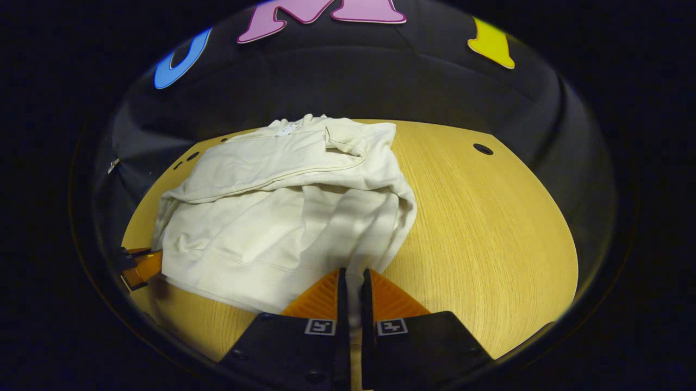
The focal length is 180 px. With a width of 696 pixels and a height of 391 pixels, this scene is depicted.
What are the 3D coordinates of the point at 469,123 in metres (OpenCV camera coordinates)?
(0.308, -0.223, 0.326)

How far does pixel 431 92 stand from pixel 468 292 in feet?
1.344

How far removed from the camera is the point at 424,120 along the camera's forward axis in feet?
1.132

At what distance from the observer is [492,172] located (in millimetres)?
204

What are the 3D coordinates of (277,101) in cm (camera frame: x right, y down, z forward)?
(-16.4, -25.4, 31.4)

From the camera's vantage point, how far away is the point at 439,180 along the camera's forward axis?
0.626ft

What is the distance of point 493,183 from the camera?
0.186 metres

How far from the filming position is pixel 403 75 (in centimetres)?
26.0

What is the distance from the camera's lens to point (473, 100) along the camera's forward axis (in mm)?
273

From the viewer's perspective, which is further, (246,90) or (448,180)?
(246,90)

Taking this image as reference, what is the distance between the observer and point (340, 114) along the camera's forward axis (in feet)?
1.140

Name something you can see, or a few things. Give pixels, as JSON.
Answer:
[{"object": "garment", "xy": [283, 217]}]

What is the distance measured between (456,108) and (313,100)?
13.19 inches

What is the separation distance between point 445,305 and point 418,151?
230 mm

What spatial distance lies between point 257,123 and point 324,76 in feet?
0.694

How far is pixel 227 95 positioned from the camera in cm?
27.4

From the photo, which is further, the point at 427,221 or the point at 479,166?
the point at 479,166
